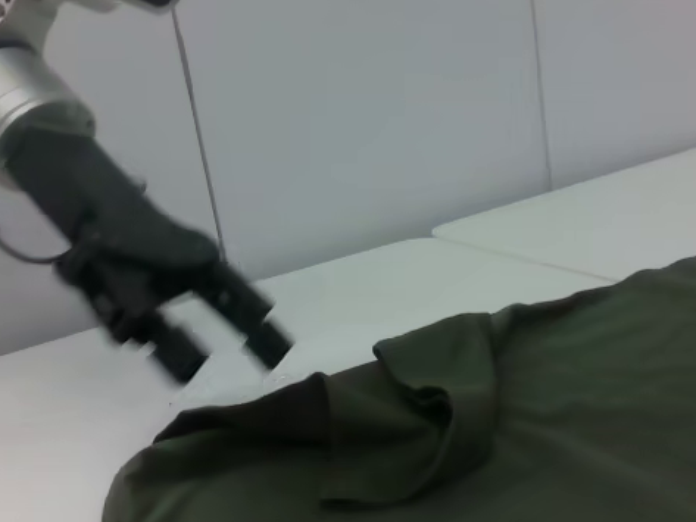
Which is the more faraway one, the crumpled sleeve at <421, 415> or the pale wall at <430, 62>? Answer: pale wall
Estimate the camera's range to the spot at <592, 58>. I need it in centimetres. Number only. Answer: 102.8
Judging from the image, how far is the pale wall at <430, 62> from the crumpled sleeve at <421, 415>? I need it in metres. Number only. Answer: 0.530
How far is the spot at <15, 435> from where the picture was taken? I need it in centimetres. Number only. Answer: 58.8
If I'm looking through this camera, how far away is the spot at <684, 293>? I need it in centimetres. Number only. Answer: 63.8
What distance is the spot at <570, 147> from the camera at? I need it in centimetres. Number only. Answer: 104.4
